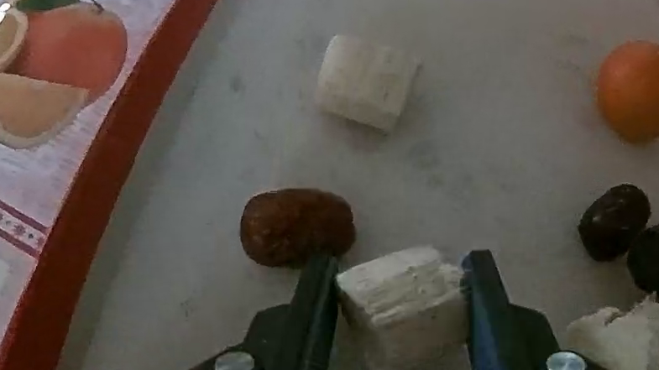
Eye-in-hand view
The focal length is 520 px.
If the robot finishes with the dark date @ x=614, y=221 and moves on to the white chunk @ x=368, y=82, is its sideways motion in the image to the right or left?
a. left
b. right
a. left
Should I advise someone starting from the brown date @ x=295, y=226 to search to the right in the image for the dark date @ x=614, y=221?
a. yes
b. no
a. yes
If the brown date @ x=295, y=226 stays put and the pale sugarcane chunk @ x=405, y=305 is nudged so they touch, which way is the pale sugarcane chunk @ x=405, y=305 nudged, left or right, as the camera sees it?
a. right
b. left
b. left
